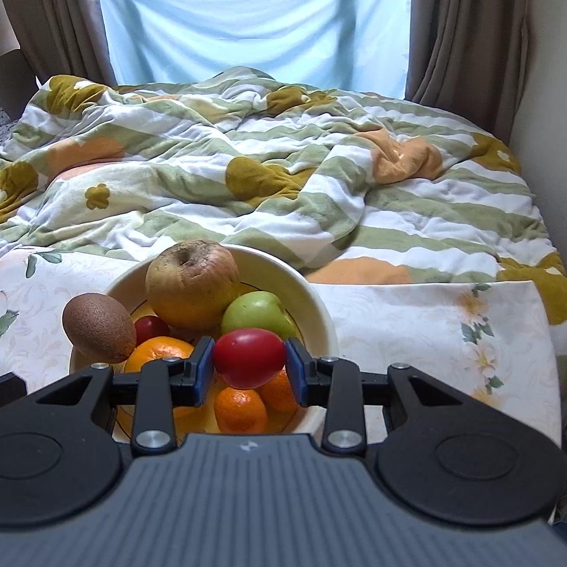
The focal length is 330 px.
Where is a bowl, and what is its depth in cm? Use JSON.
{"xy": [263, 272], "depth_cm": 26.1}
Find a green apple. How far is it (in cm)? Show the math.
Location: (259, 309)
Opposite edges: (225, 310), (289, 316)
Apparent size = √((289 − 225)² + (316 − 310)²) = 64 px
True size ≈ 4.3 cm
Depth = focal length × true size ÷ apparent size = 330 × 4.3 ÷ 64 = 22.2 cm
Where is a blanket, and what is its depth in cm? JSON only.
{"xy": [351, 187], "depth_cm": 58.9}
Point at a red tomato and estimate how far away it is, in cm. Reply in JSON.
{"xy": [248, 356], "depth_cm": 12.3}
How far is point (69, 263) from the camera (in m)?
0.332
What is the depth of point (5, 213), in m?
0.724
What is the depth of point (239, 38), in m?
1.089
